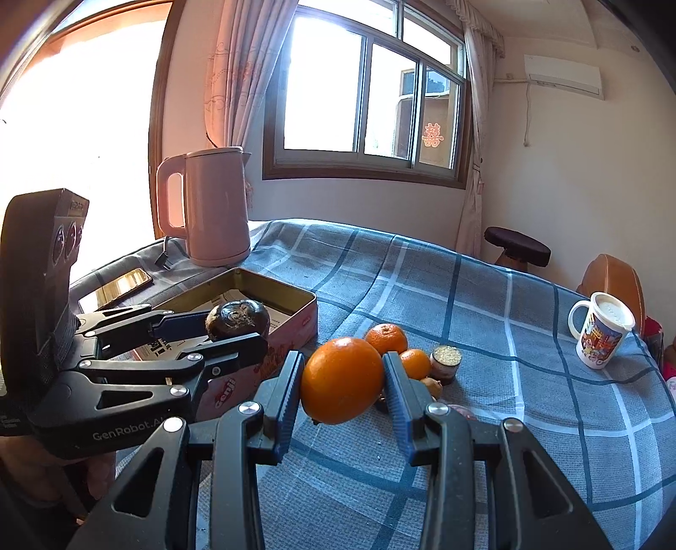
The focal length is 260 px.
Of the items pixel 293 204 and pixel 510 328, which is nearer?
pixel 510 328

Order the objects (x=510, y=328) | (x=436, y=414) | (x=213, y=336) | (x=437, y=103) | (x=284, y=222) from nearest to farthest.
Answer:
(x=436, y=414) < (x=213, y=336) < (x=510, y=328) < (x=284, y=222) < (x=437, y=103)

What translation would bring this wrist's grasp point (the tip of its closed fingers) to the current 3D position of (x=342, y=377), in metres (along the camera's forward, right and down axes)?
(-0.030, 0.000, -0.002)

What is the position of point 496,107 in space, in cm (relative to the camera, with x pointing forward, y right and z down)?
(171.1, 152.5, -179.7)

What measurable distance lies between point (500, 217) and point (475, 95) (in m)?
1.189

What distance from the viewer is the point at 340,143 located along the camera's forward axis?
1382 mm

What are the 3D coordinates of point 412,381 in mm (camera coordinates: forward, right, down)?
(94, 28, 35)

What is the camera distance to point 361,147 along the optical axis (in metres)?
1.425

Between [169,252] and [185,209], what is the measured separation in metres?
0.115

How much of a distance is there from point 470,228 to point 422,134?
1003 mm

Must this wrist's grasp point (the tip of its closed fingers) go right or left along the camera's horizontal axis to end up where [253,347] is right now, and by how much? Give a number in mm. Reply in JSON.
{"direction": "left", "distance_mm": 51}

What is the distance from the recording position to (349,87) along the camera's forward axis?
121.2 centimetres

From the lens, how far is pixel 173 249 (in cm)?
49.0

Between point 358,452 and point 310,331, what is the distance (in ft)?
0.513

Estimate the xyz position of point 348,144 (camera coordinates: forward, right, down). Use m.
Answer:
(1.418, 0.049, -0.902)

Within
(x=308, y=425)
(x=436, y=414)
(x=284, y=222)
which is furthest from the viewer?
(x=284, y=222)

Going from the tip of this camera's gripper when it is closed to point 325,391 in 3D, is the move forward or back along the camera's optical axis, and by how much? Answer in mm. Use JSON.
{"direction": "back", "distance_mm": 32}

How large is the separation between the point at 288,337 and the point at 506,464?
0.239 metres

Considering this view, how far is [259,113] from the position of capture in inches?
37.33

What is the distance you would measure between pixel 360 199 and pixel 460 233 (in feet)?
4.134

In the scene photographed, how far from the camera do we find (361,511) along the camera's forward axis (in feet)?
0.446

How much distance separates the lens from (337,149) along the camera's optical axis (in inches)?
54.77

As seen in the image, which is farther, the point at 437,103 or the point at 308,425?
the point at 437,103

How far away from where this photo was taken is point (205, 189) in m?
0.409

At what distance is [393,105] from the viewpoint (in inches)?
56.66

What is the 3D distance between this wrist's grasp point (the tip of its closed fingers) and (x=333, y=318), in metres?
0.218

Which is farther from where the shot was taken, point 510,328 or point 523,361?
point 510,328
